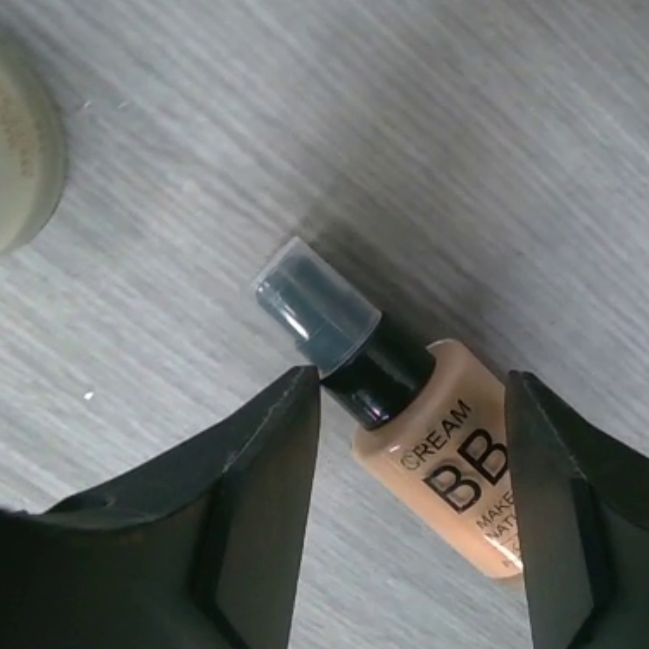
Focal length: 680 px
Q: Euclidean distance, fingertips → the BB bottle near [430, 461]?
A: 0.7 inches.
